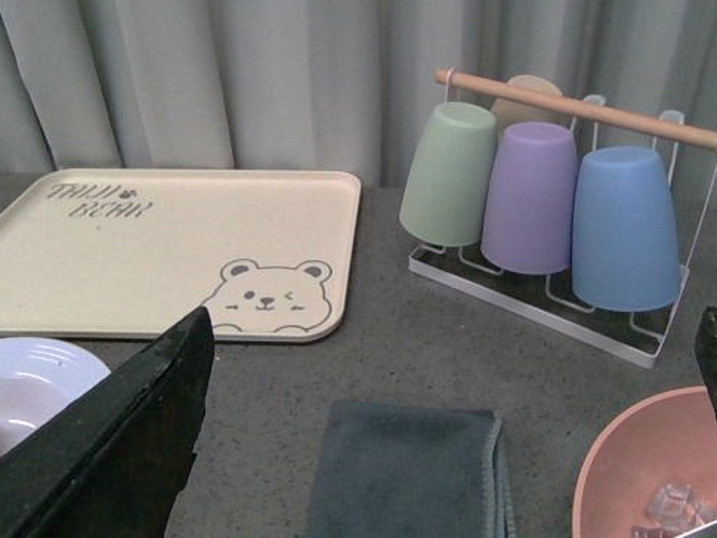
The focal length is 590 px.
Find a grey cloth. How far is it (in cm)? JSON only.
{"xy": [410, 466], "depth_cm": 37.6}
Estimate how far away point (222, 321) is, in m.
0.50
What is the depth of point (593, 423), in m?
0.41
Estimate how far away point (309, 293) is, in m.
0.53
